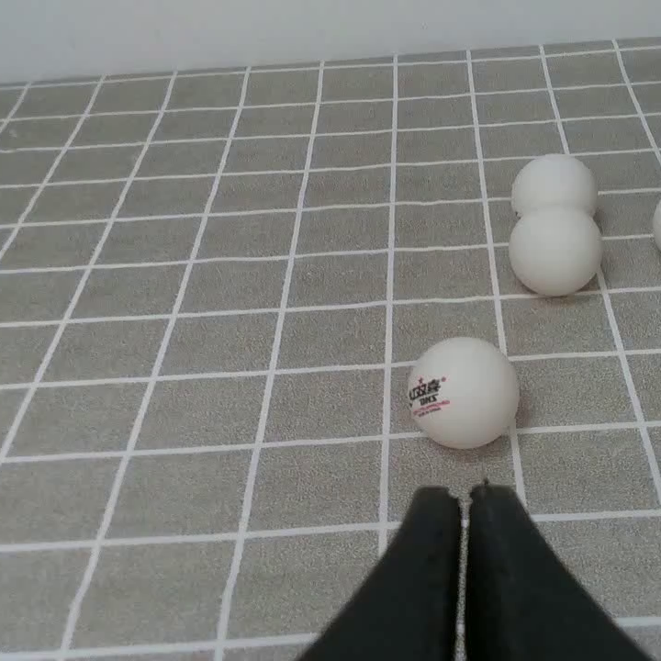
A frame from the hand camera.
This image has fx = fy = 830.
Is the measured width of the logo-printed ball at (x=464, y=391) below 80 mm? Yes.
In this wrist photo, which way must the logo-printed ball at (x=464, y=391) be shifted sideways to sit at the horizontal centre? left
